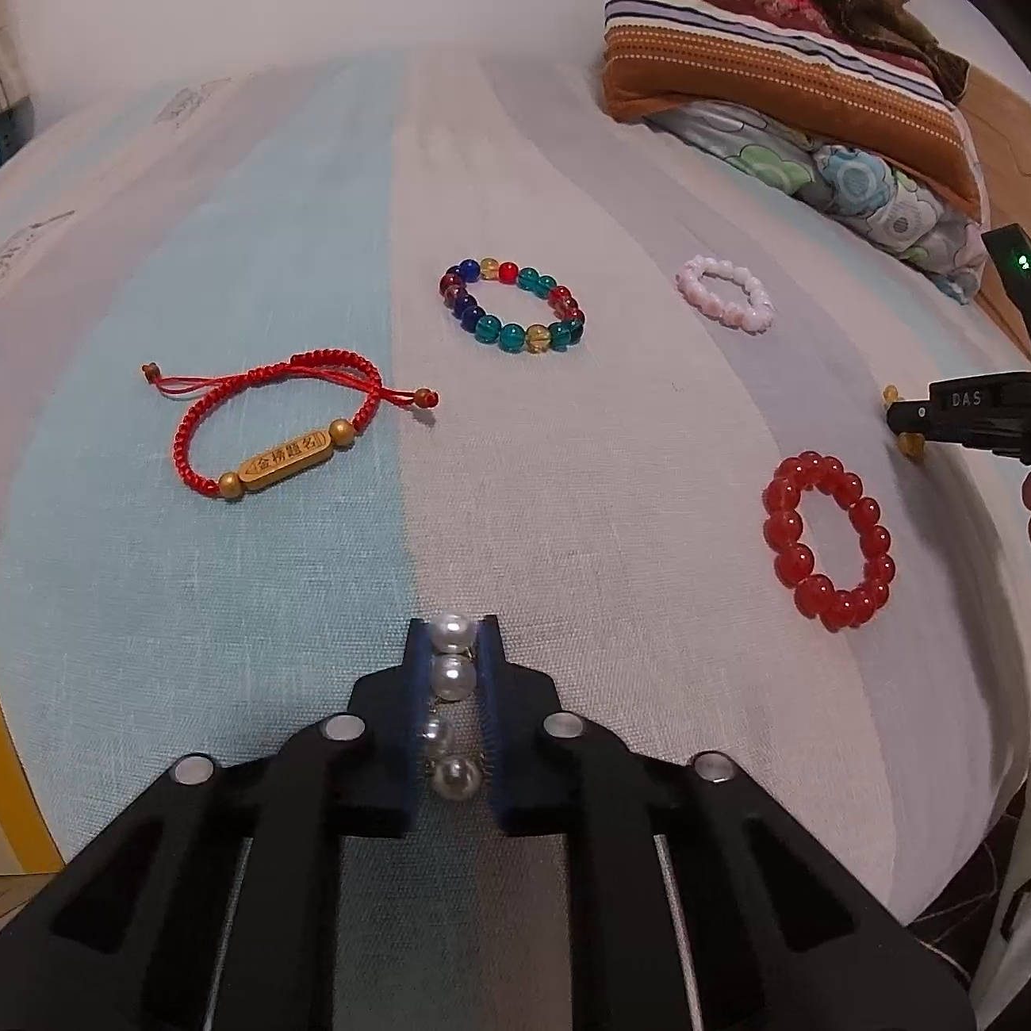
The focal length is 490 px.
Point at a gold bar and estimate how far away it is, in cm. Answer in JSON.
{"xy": [306, 449], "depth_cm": 13.9}
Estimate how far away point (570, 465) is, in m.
0.152
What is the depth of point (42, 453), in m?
0.140
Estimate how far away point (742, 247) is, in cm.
28.5
